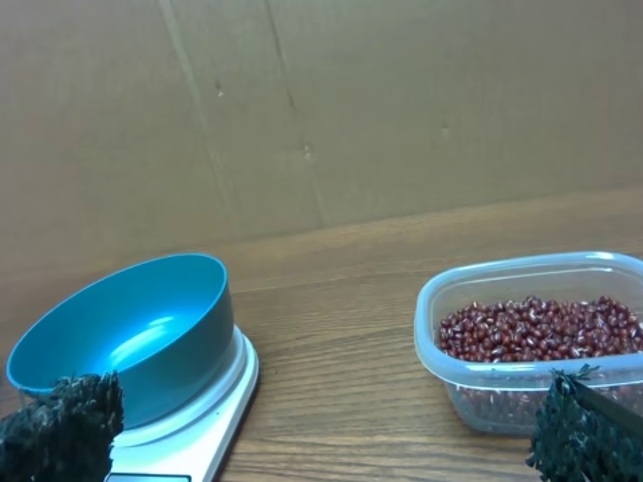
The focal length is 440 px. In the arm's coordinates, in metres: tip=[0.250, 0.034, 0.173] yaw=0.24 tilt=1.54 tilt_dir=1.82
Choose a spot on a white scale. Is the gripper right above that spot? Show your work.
White scale: pixel (170, 450)
Spot straight below the gripper: below the picture
Gap right in the picture ≈ -0.157 m
Gap up in the picture ≈ 0.136 m
Picture right, in the arm's axes = (cos(yaw), sin(yaw)) = (cos(0.24), sin(0.24)) = (0.971, 0.238)
Picture up, in the arm's axes = (-sin(yaw), cos(yaw)) = (-0.238, 0.971)
Move = gap right · picture right + gap up · picture up = -0.157 · (0.971, 0.238) + 0.136 · (-0.238, 0.971) = (-0.185, 0.095) m
New position = tip + move = (0.250, 0.034) + (-0.185, 0.095) = (0.065, 0.129) m
Length of the move = √((-0.185)² + 0.095²) = 0.208 m
Lined up (within 0.02 m)? 0.208 ≥ 0.02, so no
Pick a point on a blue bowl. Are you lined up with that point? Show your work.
Blue bowl: pixel (144, 326)
Spot straight below the gripper: below the picture
Gap right in the picture ≈ -0.220 m
Gap up in the picture ≈ 0.262 m
Picture right, in the arm's axes = (cos(yaw), sin(yaw)) = (cos(0.24), sin(0.24)) = (0.971, 0.238)
Picture up, in the arm's axes = (-sin(yaw), cos(yaw)) = (-0.238, 0.971)
Move = gap right · picture right + gap up · picture up = -0.220 · (0.971, 0.238) + 0.262 · (-0.238, 0.971) = (-0.276, 0.202) m
New position = tip + move = (0.250, 0.034) + (-0.276, 0.202) = (-0.026, 0.236) m
Length of the move = √((-0.276)² + 0.202²) = 0.342 m
Lined up (within 0.02 m)? 0.342 ≥ 0.02, so no
